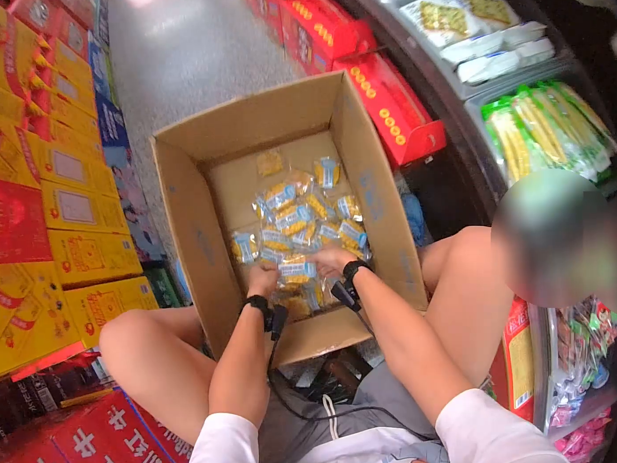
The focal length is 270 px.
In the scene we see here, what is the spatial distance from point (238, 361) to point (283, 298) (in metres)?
0.408

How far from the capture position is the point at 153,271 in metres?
0.695

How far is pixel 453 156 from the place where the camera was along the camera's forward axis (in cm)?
54.9

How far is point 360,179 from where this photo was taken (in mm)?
655

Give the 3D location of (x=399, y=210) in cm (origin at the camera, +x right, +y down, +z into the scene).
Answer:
(17.3, -4.2, 49.4)

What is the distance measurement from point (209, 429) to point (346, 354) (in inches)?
22.91

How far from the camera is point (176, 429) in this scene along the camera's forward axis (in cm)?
25.9

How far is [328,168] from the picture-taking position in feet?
2.590

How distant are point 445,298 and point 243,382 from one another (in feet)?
0.948

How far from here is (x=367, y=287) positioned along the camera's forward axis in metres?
0.436

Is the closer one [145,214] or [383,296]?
[383,296]

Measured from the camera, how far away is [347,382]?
500 mm

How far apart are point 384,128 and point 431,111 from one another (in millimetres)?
132

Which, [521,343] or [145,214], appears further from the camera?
[145,214]

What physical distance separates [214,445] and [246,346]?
163 mm

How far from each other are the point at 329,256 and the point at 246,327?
0.798ft

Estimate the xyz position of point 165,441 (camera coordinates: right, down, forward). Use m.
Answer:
(-0.261, 0.382, 0.333)

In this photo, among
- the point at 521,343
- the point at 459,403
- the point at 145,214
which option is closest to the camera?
the point at 459,403

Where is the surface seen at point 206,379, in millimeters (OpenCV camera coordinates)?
(-140, 203, 315)

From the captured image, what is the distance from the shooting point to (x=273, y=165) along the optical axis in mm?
786

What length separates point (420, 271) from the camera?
0.488m

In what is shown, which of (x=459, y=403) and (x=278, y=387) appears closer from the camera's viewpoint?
(x=459, y=403)

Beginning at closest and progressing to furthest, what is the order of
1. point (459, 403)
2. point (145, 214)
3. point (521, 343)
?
point (459, 403)
point (521, 343)
point (145, 214)
